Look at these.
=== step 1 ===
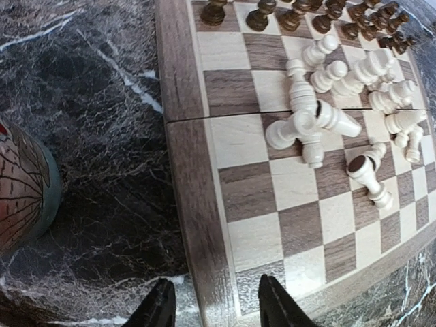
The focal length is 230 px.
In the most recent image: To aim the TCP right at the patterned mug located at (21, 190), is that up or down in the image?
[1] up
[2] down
[1] up
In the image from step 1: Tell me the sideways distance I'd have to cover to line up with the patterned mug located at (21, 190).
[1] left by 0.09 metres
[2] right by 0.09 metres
[1] left by 0.09 metres
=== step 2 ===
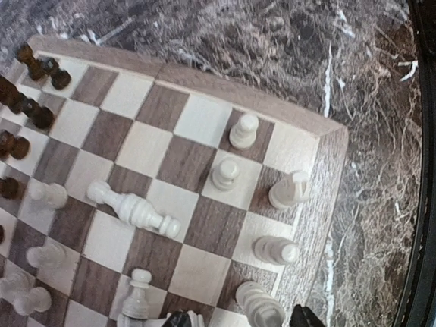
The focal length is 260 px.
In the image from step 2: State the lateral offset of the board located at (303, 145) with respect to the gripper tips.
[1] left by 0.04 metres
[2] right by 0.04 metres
[2] right by 0.04 metres
